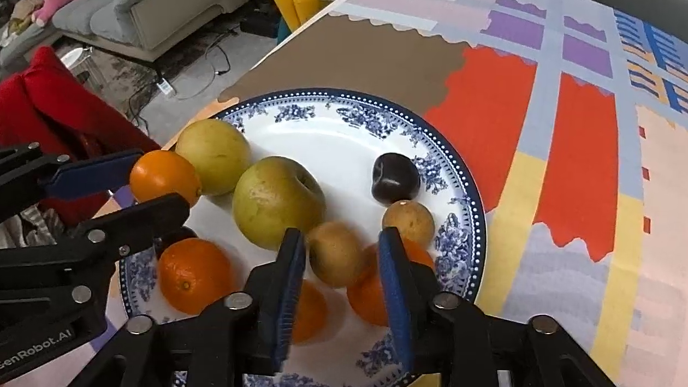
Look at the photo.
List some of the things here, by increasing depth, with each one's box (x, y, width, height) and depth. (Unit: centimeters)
1. green pear: [233, 156, 92, 95]; 15.4 cm
2. green pear: [175, 118, 76, 78]; 18.5 cm

